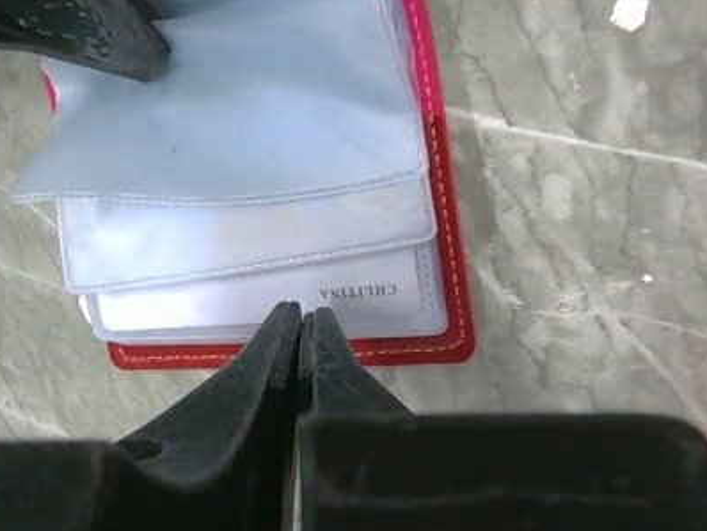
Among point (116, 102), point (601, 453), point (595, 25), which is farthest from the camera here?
point (116, 102)

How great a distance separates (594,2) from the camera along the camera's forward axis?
137mm

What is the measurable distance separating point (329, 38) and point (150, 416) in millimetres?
126

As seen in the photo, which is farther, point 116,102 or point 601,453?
point 116,102

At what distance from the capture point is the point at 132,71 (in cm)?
15.4

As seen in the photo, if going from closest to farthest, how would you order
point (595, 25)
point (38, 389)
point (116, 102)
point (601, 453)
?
point (601, 453), point (595, 25), point (116, 102), point (38, 389)

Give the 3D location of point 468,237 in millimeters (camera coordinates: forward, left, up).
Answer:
(160, -26, 7)

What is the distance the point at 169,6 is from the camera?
154 mm

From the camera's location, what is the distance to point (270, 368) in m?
0.106

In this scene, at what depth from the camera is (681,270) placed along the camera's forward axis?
0.148 m

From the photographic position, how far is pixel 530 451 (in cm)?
3.4

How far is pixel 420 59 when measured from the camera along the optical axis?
0.485 ft

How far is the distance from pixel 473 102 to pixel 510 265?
0.123 ft

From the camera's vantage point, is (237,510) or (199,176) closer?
(237,510)

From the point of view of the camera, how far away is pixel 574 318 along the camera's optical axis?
158 millimetres

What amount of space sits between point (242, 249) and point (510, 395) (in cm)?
7.2

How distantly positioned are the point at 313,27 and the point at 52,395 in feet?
0.481

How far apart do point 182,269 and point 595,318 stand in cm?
9.4

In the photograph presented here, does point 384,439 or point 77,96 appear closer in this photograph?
point 384,439

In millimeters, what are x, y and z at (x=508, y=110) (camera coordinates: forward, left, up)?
(149, -33, 33)

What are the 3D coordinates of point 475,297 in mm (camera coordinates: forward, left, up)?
(164, -28, -7)

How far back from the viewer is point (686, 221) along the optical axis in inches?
5.69

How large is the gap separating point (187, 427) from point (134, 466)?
48 mm
